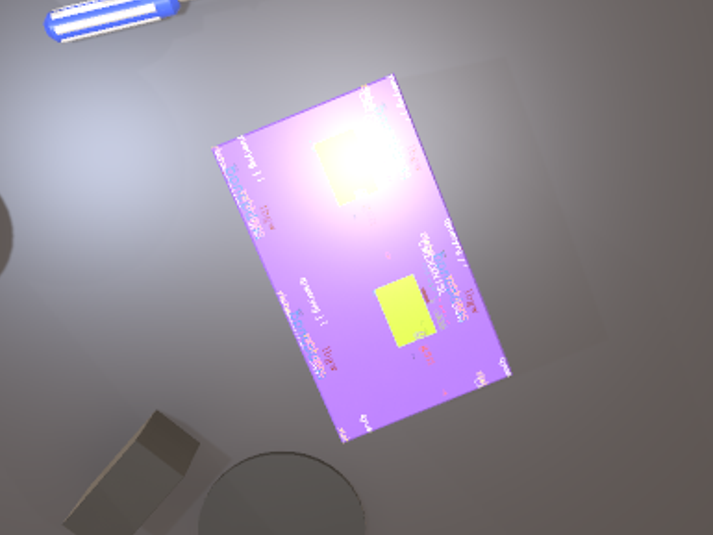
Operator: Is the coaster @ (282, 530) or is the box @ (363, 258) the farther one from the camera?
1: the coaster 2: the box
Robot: 1
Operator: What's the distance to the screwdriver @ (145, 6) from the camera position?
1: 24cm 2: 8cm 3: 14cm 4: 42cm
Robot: 4
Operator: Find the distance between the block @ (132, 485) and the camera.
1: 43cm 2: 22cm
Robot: 1
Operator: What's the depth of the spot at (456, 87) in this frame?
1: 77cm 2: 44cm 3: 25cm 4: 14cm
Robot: 2
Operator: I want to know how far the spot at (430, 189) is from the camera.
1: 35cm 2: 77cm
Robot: 1
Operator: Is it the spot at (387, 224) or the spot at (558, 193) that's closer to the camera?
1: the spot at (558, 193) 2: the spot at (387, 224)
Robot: 2
